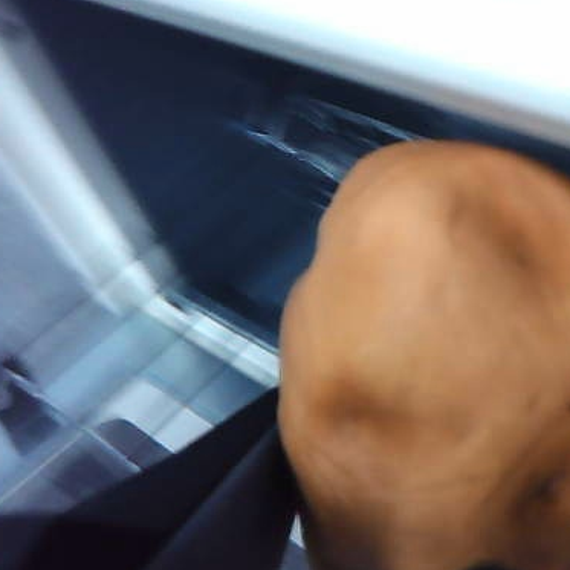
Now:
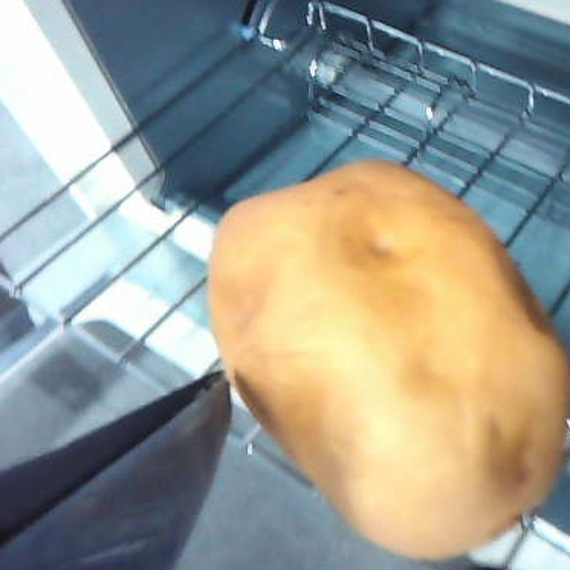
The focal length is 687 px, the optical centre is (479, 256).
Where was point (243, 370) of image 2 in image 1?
moved
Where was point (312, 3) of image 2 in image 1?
[324, 108]
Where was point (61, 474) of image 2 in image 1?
on the gripper
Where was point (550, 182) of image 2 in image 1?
hidden
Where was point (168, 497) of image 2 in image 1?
on the gripper
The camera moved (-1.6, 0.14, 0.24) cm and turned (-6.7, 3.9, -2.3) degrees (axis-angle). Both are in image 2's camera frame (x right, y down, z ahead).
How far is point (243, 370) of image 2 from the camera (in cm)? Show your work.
Match in image 1: it moved, so can't triangulate
Depth by eye ≈ 12.0 cm
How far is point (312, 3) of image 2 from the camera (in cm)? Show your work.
Match in image 1: (324, 108)
Lens distortion: small
Corrected for the turn = (324, 108) rotated by (6.7, -3.9, 2.3) degrees = (276, 10)
Parallax in x = 276 - 312 = -36 px
Pixels from centre = 276 - 479 = -203 px
Depth = (focal length · move right - pixels from centre · move ahead) / parallax = (687 · (-1.6) - (-203) · 0.24) / (-36) = (-1099.2 - (-48.72)) / (-36) = -1050.48 / (-36) = 29.2 cm
